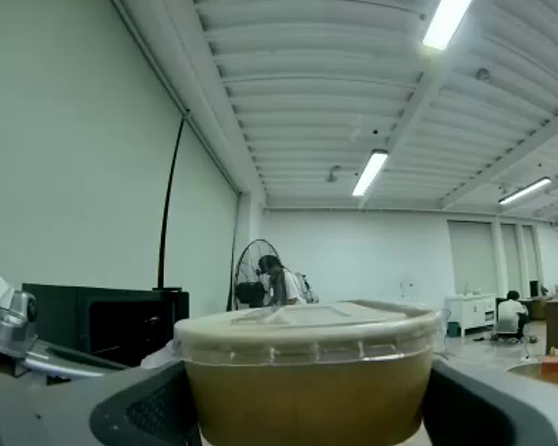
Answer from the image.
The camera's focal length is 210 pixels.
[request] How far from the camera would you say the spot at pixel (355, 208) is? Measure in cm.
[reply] 404.0 centimetres.
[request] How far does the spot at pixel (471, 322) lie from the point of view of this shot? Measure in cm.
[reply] 278.6 centimetres.
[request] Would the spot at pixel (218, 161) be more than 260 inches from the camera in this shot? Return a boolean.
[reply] False
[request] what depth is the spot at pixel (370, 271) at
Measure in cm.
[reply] 366.0 centimetres.
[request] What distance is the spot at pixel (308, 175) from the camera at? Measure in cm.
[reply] 350.7 centimetres.
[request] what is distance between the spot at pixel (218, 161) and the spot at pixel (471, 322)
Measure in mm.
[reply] 5002 millimetres.
